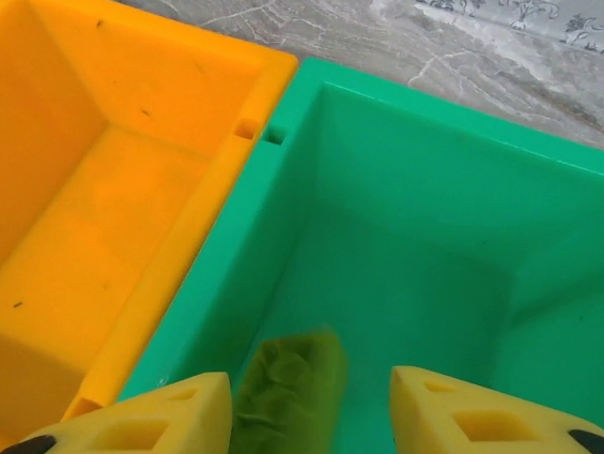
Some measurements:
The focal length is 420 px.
the spot at pixel (208,129) camera range: 7.3 inches
deeper of the spot at pixel (592,225) and the spot at pixel (372,445): The spot at pixel (372,445)
depth at the spot at pixel (532,209): 5.4 inches
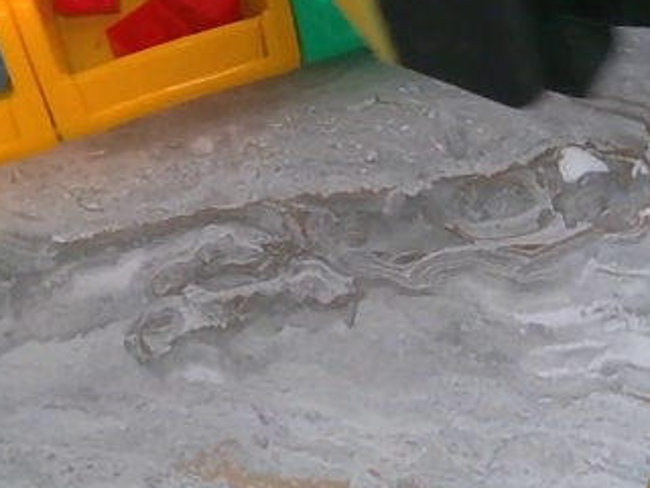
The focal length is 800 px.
the spot at pixel (169,92) camera range: 14.4 inches
depth at the spot at pixel (610,263): 14.6 inches
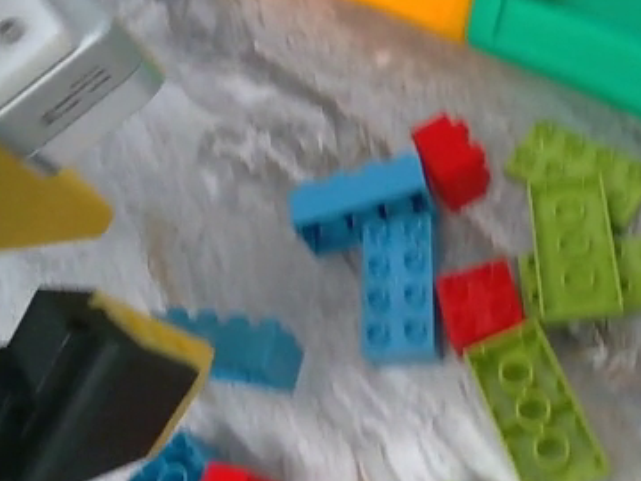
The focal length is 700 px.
the spot at pixel (437,52) camera range: 15.0 inches
depth at the spot at pixel (118,310): 8.1 inches
